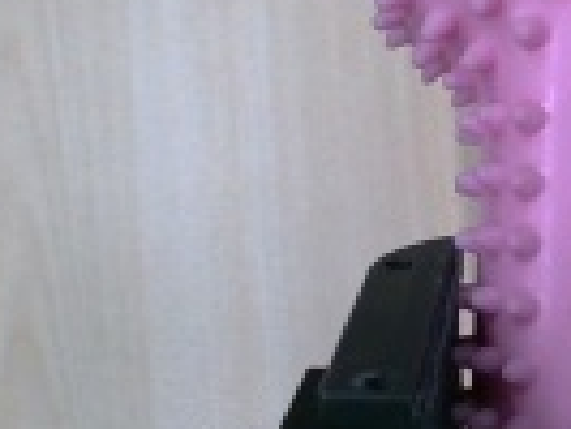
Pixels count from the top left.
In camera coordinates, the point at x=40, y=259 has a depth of 29.2 cm.
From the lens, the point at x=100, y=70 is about 29.7 cm away.
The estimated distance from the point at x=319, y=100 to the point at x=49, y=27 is 8.6 cm.
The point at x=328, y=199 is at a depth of 27.1 cm.
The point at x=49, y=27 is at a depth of 30.3 cm.
